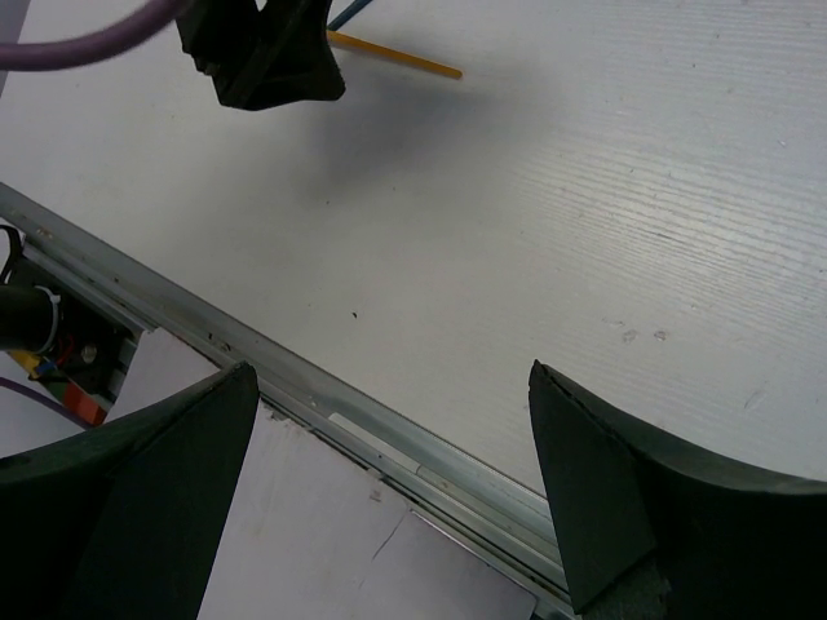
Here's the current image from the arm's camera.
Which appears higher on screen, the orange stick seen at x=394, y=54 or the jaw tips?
The orange stick seen at x=394, y=54
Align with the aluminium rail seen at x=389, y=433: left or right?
Left
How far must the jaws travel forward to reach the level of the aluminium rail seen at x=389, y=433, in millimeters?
68 millimeters
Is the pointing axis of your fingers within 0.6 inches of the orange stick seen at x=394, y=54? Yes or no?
No
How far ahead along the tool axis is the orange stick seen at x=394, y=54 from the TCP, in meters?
0.281 meters
